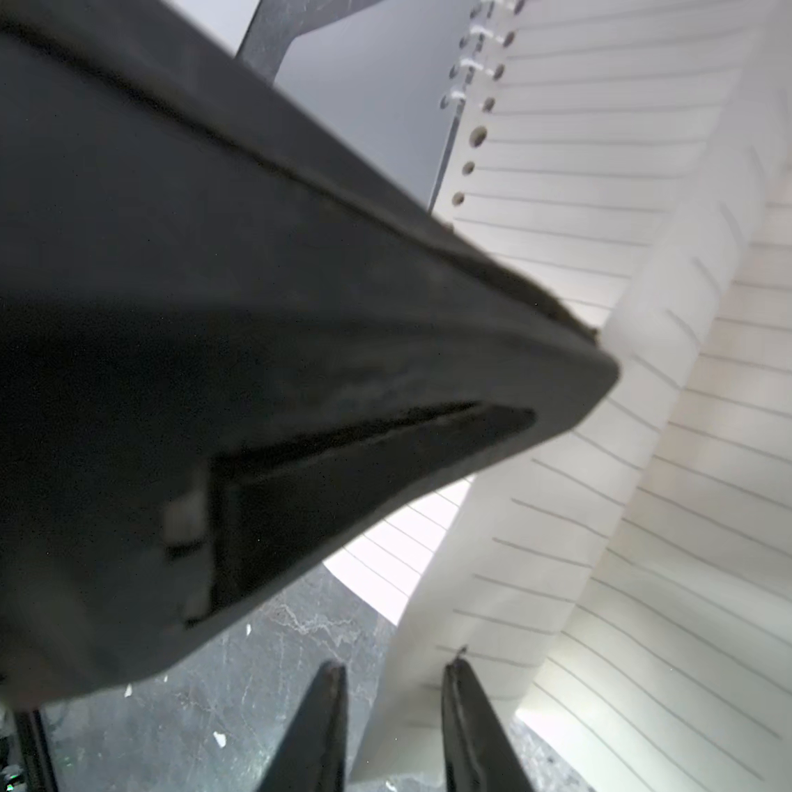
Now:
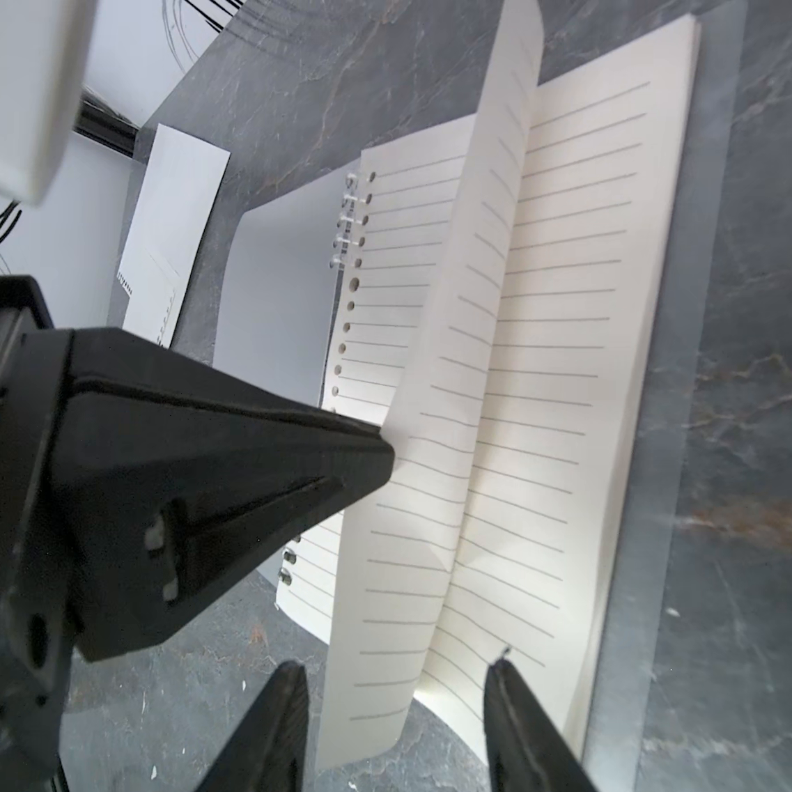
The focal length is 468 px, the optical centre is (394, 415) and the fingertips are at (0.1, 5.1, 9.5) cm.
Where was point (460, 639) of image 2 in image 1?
[606, 658]
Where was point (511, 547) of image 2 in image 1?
[743, 558]
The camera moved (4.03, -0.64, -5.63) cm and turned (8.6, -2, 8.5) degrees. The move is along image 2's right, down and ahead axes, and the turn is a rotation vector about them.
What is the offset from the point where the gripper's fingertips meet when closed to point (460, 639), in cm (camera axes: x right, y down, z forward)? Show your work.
Match in image 1: (606, 658)
Lens distortion: small
With the camera's turn undone = (606, 658) rotated by (-8.6, 2, -8.5) degrees = (690, 720)
Shift in x = 690 - 460 = 230 px
Pixels from centre = 690 - 394 = 296 px
Depth = (focal length * move right - pixels from centre * move ahead) / shift = (468 * 4.03 - 296 * (-5.63)) / 230 = (1886.04 - (-1666.48)) / 230 = 3552.52 / 230 = 15.4 cm
Right of the camera: about 2.2 cm
Down from the camera: about 6.9 cm
From the fingertips = (right, down, depth) - fingertips = (2.2, 6.9, 15.4) - (0.1, 5.1, 9.5) = (2.1, 1.8, 5.9) cm
Is that point where the fingertips would close? no
